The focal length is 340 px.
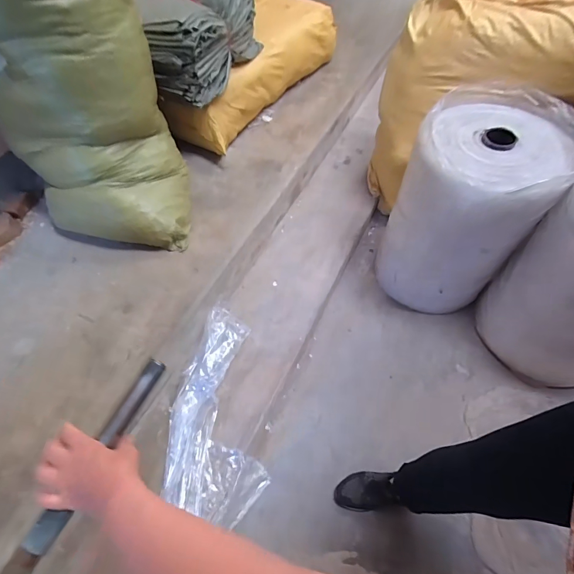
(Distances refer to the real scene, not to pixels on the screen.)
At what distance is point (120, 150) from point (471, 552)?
167.6 centimetres

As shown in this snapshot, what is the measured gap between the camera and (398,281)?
1298 mm

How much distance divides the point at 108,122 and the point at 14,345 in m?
0.804

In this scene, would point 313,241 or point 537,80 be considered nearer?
point 537,80

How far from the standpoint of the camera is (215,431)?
1055 mm

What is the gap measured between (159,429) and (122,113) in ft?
3.525

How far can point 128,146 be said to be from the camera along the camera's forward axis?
1.201m

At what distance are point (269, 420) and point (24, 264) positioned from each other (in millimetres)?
1110

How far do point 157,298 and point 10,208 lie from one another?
823mm

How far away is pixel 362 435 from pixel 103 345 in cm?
90.8

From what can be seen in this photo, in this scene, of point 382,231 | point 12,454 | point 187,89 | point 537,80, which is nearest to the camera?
point 12,454

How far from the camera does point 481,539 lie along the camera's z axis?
38.66 inches

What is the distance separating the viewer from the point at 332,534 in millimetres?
978

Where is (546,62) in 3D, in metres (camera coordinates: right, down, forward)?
(0.777, -0.676, 1.091)

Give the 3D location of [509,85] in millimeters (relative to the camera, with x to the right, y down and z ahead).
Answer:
(695, -630, 1128)

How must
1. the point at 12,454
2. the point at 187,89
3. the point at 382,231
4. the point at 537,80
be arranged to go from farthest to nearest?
the point at 382,231 > the point at 187,89 > the point at 537,80 > the point at 12,454

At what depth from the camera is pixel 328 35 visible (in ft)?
6.795

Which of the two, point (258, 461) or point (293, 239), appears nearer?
point (258, 461)

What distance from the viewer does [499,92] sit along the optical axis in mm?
1134

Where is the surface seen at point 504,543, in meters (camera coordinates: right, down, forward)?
(0.607, 0.723, 0.968)

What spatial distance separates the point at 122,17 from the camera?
105.5 cm

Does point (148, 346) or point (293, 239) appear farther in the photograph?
point (293, 239)

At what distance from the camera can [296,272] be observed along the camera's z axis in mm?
1436
